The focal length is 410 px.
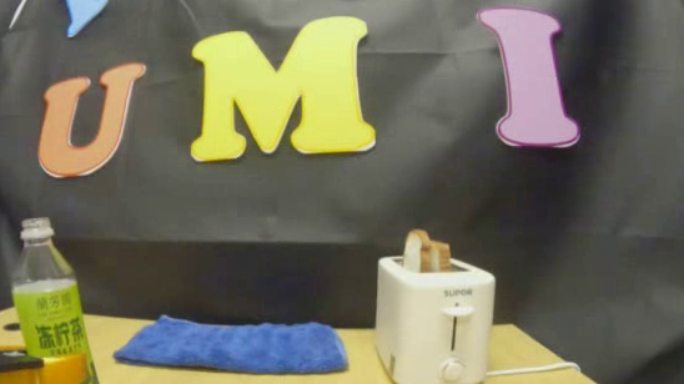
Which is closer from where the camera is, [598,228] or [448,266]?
[448,266]

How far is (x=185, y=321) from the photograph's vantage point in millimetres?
662

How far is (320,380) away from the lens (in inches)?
18.42

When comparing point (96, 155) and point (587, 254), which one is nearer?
point (587, 254)

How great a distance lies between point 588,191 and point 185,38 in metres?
0.891

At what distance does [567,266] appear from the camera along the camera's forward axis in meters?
0.615

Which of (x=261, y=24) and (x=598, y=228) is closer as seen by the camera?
(x=598, y=228)

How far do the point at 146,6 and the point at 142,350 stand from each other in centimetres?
92.8

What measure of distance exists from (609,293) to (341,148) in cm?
57.3

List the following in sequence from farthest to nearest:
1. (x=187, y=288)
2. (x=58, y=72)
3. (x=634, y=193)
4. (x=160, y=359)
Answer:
1. (x=58, y=72)
2. (x=187, y=288)
3. (x=634, y=193)
4. (x=160, y=359)

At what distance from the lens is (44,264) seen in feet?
0.830

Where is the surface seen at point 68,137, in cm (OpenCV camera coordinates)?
(-65.9, -18.4, 80.5)

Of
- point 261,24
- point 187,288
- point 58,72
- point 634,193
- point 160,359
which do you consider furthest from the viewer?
point 58,72

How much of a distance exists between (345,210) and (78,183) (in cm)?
61.9

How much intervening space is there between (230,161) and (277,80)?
0.667ft

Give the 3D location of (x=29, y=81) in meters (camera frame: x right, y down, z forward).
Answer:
(-0.881, -0.423, 0.856)

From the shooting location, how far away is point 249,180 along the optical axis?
72.3 centimetres

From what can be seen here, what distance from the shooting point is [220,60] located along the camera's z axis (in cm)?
77.5

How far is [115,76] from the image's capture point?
81.8cm

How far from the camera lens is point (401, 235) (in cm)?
66.9

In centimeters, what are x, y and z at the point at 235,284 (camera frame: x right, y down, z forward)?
(-19.7, 19.3, 69.9)

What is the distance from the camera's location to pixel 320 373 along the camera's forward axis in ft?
1.610

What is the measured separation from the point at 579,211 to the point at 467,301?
34.5 cm
